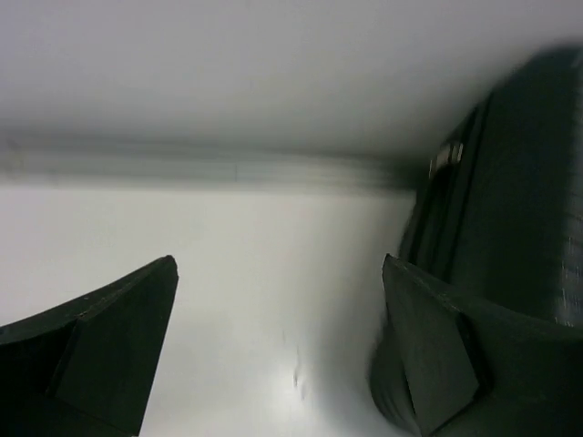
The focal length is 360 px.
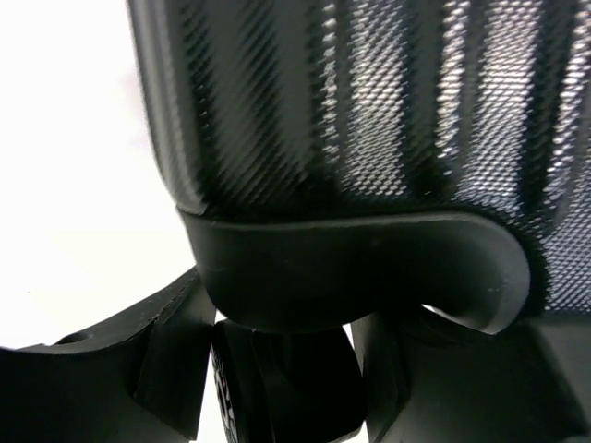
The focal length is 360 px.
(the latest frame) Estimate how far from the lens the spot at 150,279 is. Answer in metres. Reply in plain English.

It's about 0.290 m away.

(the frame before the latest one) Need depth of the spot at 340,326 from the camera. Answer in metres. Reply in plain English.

It's 0.406 m away.

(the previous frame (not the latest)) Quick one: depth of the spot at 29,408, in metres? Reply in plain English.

About 0.067 m.

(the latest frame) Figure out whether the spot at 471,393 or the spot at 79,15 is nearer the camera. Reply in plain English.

The nearer one is the spot at 471,393.

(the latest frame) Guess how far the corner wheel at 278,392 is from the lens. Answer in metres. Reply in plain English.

It's 0.108 m away.

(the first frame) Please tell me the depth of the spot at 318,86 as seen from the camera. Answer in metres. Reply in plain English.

Roughly 0.392 m.

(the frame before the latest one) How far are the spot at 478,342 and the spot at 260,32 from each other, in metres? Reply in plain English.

My estimate is 0.331 m.

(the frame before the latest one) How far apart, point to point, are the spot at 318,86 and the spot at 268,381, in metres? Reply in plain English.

Looks like 0.319 m.

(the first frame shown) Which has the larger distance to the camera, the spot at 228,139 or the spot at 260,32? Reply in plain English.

I'd go with the spot at 228,139.

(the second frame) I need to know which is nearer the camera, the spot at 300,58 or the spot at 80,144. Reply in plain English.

The spot at 300,58 is nearer.

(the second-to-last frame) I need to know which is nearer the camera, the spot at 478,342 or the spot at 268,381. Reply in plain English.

The spot at 478,342 is closer to the camera.

